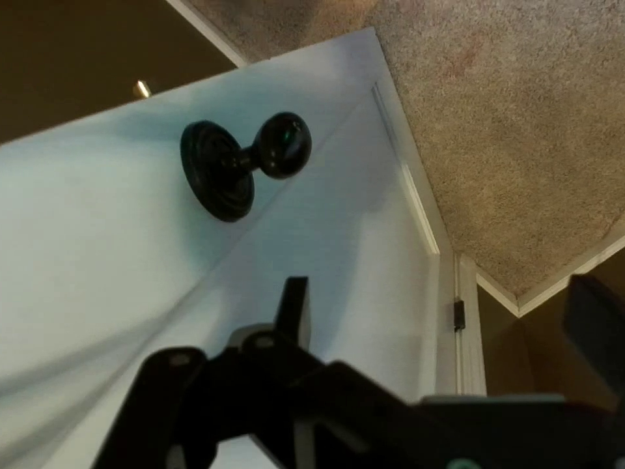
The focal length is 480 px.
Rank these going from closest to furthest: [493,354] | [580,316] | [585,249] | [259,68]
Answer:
[580,316] → [259,68] → [493,354] → [585,249]

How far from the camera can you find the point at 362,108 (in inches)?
32.51

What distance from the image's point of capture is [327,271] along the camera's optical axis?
48.7 cm

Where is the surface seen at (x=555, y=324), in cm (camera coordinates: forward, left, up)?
(118.4, -62.4, -23.1)

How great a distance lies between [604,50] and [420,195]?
0.511 metres

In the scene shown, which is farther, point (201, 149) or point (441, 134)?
point (441, 134)

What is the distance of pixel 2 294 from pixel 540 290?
135.0 centimetres

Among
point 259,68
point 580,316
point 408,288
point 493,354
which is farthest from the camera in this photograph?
point 493,354

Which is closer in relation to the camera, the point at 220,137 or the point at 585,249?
the point at 220,137

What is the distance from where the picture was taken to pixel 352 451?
0.266 feet

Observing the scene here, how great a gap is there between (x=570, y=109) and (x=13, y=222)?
3.884 ft

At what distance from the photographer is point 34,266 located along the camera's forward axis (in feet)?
0.650

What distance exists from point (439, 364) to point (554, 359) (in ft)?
1.555

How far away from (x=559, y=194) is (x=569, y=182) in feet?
0.123

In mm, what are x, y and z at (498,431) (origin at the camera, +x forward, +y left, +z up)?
(85, -34, -36)

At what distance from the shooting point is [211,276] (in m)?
0.302

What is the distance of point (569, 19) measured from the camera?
3.303ft

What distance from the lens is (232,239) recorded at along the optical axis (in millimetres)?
335

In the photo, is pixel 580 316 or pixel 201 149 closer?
pixel 580 316

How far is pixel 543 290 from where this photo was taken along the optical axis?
1.286m

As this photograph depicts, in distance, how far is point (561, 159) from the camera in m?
1.141

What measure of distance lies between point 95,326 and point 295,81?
15.10 inches

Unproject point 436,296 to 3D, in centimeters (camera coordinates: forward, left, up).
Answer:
(94.3, -25.0, -12.5)
